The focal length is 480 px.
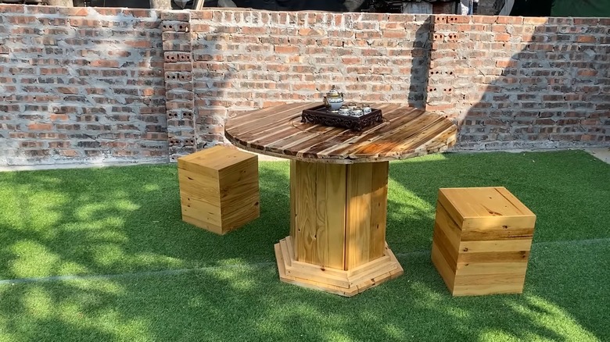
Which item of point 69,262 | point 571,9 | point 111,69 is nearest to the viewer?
point 69,262

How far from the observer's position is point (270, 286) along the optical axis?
257 centimetres

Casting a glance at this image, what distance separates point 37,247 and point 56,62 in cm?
198

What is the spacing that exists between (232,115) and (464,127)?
2338 millimetres

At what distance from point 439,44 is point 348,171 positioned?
104 inches

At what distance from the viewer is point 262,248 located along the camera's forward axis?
297cm

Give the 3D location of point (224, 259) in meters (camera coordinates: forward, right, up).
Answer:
(2.83, -0.47, -0.53)

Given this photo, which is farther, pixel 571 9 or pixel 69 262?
pixel 571 9

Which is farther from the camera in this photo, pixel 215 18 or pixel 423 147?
pixel 215 18

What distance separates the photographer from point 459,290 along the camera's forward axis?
247 centimetres

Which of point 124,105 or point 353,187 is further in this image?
point 124,105

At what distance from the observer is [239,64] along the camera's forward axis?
4.45m

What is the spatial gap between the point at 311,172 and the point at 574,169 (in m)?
3.08

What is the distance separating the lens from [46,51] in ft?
13.6

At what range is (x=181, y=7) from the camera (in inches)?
227

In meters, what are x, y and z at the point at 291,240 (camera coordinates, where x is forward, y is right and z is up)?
(2.89, -0.08, -0.42)

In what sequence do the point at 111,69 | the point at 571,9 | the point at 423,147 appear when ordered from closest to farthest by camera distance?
1. the point at 423,147
2. the point at 111,69
3. the point at 571,9

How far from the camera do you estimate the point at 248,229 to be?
3.22m

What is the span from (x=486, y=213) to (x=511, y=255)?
26 centimetres

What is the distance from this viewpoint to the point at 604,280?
8.64ft

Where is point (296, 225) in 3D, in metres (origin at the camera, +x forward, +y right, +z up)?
(2.68, -0.05, -0.30)

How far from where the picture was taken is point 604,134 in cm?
502

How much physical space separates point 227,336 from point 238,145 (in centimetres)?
89
